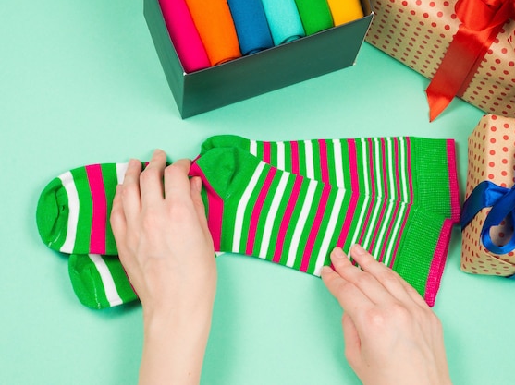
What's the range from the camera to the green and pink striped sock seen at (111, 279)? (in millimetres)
874
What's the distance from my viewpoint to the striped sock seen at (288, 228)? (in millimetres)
917
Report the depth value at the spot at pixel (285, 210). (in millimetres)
918
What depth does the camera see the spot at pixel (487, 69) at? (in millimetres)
922
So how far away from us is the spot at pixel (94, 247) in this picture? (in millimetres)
871
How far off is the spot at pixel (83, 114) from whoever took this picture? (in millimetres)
930
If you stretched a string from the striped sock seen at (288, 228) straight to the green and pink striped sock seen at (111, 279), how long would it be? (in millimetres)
164
